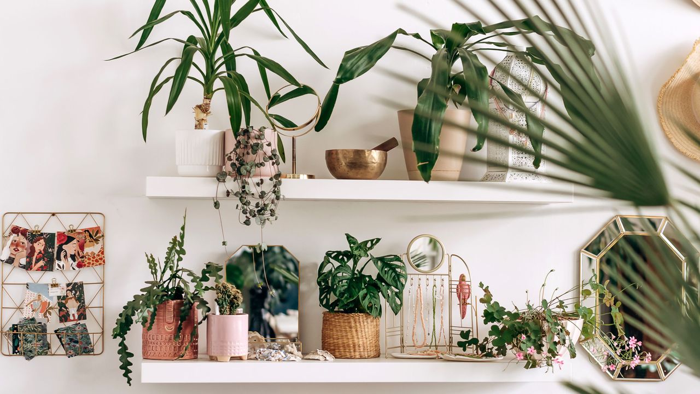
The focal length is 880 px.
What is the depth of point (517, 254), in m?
2.261
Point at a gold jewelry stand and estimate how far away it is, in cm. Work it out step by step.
Location: (452, 301)
Edge pixels: (407, 358), (458, 255)
Apparent span = √((458 − 407)² + (358 − 255)²) = 115 px
Real span ≈ 28.7 cm
Distance from the camera = focal length × real span ÷ apparent span = 880 × 28.7 ÷ 115 = 219.6 cm
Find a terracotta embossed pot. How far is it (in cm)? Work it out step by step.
Location: (167, 334)
Edge pixels: (157, 359), (184, 301)
Apparent span = √((184 − 157)² + (359 − 301)²) = 64 px
Real span ≈ 14.6 cm
Distance from the camera = focal length × real span ÷ apparent span = 880 × 14.6 ÷ 64 = 200.8 cm
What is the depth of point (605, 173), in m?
1.054
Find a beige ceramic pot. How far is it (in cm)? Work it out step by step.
Location: (446, 145)
Edge pixels: (404, 157), (466, 133)
Apparent span = √((466 − 404)² + (157 − 133)²) = 66 px
Real span ≈ 15.7 cm
Distance from the camera = focal length × real span ÷ apparent span = 880 × 15.7 ÷ 66 = 209.3 cm
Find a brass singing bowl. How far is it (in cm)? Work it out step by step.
Location: (355, 163)
Edge pixels: (325, 162), (385, 164)
Apparent span = √((385 − 325)² + (164 − 162)²) = 60 px
Real span ≈ 14.2 cm
Distance from the camera = focal length × real span ÷ apparent span = 880 × 14.2 ÷ 60 = 208.3 cm
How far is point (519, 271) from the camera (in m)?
2.256
